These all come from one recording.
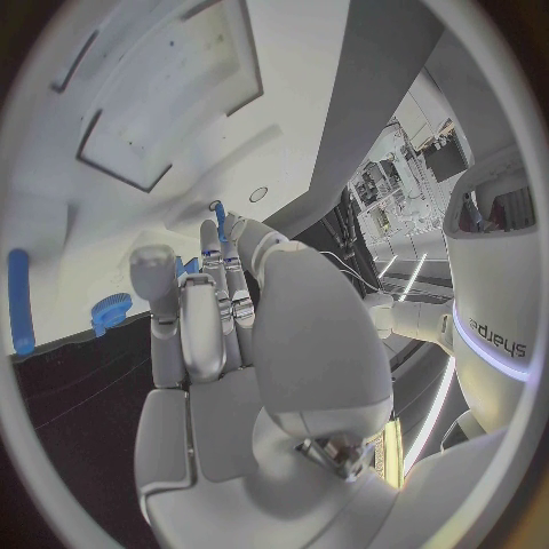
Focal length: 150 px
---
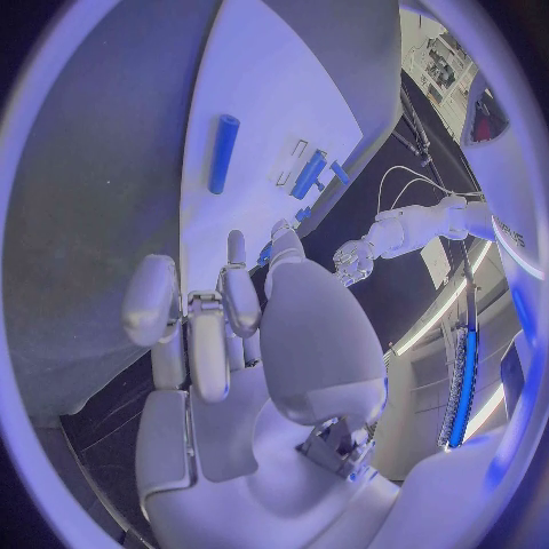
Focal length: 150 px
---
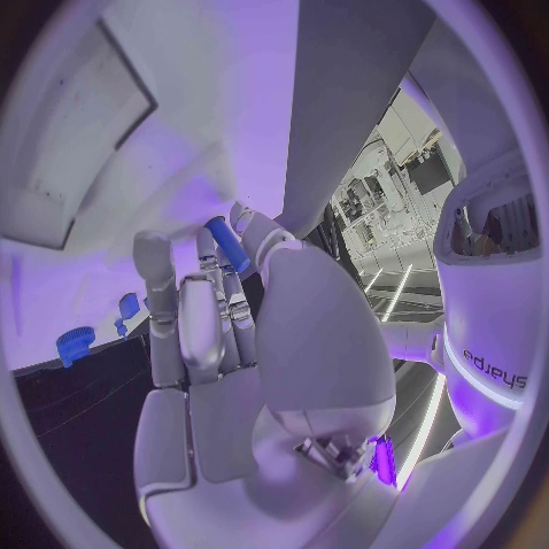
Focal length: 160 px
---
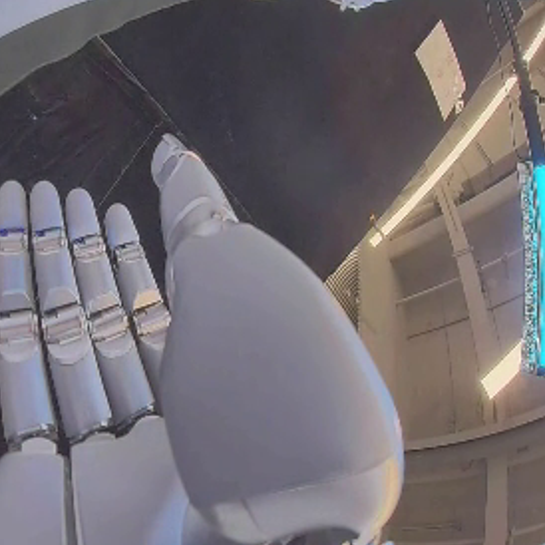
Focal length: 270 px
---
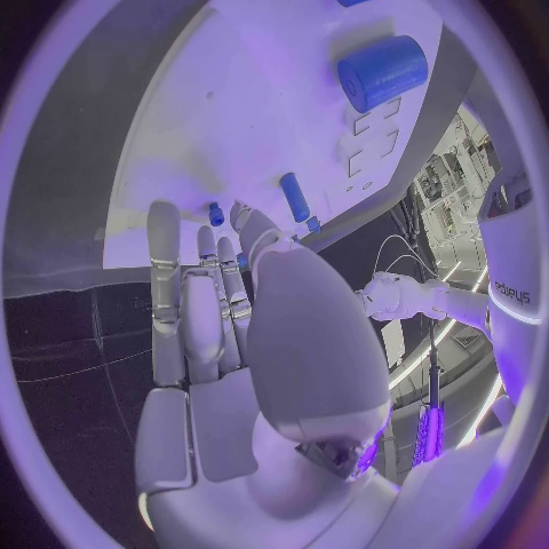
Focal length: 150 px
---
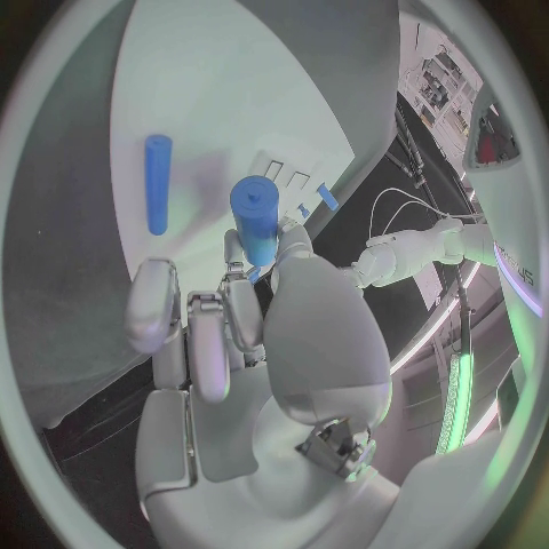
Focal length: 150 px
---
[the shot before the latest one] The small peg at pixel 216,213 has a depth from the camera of 127 mm.
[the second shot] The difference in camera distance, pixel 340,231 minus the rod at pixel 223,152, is 801 mm.
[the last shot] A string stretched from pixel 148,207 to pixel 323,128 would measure 183 mm.
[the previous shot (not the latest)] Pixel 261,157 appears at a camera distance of 117 mm.
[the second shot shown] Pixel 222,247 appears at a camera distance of 226 mm.
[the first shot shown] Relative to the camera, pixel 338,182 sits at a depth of 310 mm.
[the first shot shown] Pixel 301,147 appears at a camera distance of 129 mm.
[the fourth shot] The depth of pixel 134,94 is 735 mm.
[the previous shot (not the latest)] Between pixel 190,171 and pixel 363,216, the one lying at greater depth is pixel 363,216.
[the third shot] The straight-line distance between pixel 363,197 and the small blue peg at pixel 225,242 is 3999 mm.
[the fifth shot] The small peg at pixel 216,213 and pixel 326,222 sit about 316 mm from each other.
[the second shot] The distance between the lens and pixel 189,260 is 181 mm.
